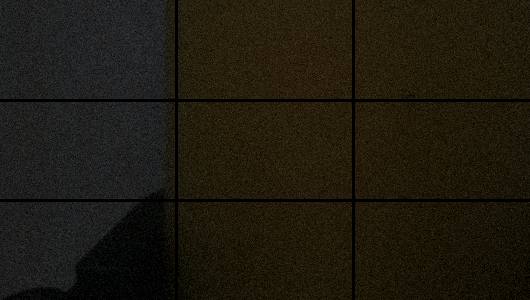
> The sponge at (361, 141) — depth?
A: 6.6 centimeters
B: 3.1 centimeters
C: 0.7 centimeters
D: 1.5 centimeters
A
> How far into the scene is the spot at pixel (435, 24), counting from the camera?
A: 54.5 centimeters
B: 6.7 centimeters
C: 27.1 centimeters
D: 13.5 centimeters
B
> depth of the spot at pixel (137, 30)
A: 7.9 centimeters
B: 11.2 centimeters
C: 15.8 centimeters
C
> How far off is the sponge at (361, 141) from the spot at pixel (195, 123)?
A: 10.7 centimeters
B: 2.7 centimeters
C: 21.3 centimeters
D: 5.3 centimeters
B
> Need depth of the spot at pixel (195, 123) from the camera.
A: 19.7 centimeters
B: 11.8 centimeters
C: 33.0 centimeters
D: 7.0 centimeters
D
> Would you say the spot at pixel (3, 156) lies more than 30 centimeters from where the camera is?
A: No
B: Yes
A
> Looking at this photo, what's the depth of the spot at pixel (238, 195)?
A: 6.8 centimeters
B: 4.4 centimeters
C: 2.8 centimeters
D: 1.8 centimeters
A
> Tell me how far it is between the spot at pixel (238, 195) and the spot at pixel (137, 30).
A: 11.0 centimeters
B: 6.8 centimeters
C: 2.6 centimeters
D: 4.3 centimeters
A
